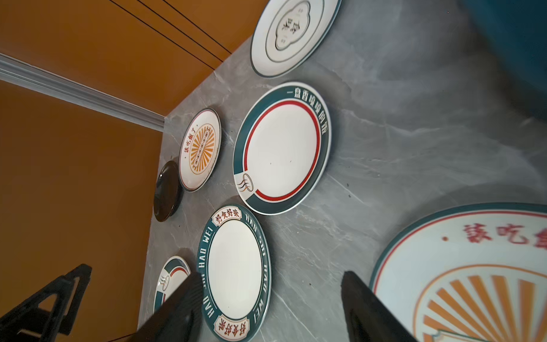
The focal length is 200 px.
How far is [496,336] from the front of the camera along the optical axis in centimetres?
13.8

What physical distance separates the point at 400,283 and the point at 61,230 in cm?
71.9

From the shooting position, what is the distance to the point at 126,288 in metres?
0.553

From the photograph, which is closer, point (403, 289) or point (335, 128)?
point (403, 289)

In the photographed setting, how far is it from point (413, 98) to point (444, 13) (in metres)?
0.080

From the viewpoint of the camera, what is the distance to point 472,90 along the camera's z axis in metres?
0.171

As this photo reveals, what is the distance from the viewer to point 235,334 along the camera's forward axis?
0.912 ft

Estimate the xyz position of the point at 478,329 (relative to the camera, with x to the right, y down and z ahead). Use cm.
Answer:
(14.4, 10.4, 14.3)

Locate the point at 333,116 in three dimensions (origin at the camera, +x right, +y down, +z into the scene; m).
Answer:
(0.077, -0.066, 0.257)

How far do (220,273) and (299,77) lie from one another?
0.324 m

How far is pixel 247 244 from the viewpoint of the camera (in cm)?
30.8

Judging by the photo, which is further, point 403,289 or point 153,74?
point 153,74

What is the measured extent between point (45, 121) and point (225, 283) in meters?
0.632

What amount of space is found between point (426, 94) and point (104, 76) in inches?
28.56

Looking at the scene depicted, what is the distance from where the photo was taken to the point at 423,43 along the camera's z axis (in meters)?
0.202

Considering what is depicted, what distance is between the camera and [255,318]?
0.858ft

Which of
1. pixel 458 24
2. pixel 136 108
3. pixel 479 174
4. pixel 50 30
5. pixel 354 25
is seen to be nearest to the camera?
pixel 479 174

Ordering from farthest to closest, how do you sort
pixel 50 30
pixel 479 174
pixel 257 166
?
pixel 50 30
pixel 257 166
pixel 479 174

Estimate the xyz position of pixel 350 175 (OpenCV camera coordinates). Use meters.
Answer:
(0.087, 0.005, 0.227)

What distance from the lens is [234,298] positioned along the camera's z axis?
305 millimetres

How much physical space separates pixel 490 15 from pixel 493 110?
77 mm

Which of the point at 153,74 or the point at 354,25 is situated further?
the point at 153,74

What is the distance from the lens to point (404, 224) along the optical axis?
186mm
